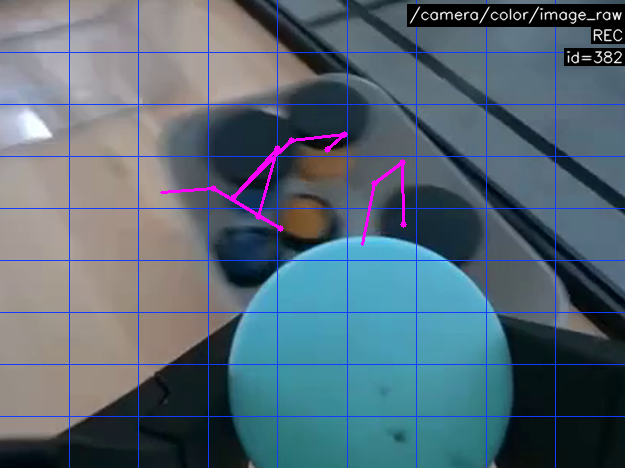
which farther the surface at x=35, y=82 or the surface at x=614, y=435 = surface at x=35, y=82
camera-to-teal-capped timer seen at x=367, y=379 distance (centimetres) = 7.7
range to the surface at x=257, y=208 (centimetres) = 25.7
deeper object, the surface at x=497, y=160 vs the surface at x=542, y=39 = surface at x=542, y=39
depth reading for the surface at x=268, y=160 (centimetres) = 23.9
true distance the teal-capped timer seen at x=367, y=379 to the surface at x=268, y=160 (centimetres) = 17.5
